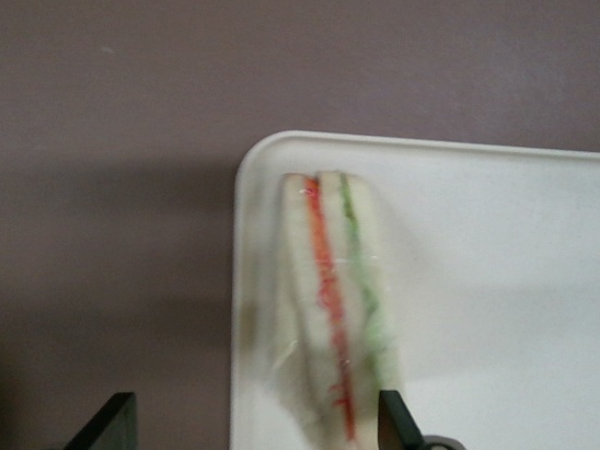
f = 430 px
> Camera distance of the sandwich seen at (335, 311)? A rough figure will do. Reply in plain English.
19 centimeters.
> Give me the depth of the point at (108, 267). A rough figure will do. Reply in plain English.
About 28 centimeters from the camera.
